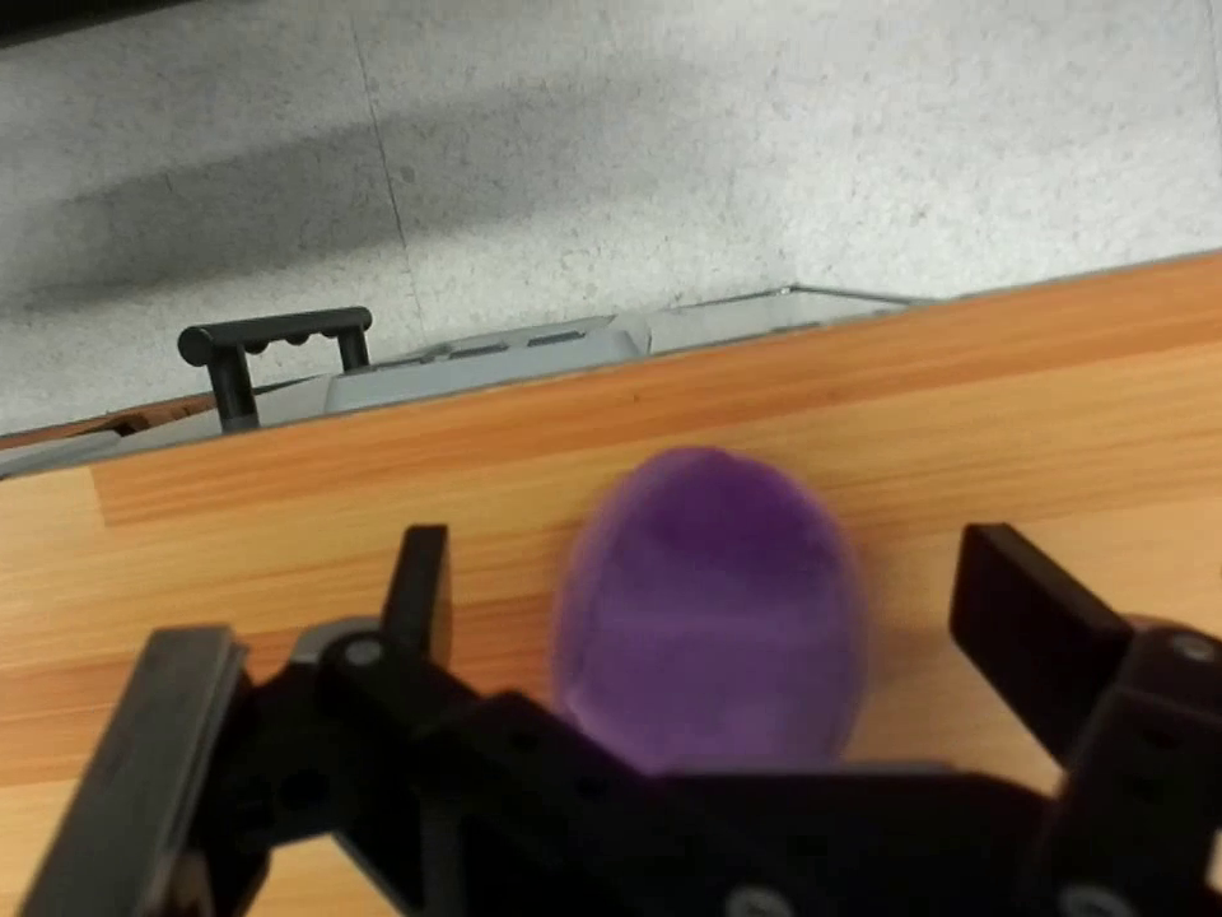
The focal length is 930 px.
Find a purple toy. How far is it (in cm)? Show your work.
Position in the image: (709, 613)
Edges: (556, 610), (862, 610)
Apparent span = 862 − 556 = 306 px
Actual span ≈ 6.2 cm
Distance from the camera = focal length × actual span ÷ apparent span = 930 × 6.2 ÷ 306 = 18.8 cm
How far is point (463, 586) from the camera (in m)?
0.211
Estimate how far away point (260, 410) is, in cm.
41.0
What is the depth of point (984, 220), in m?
0.711
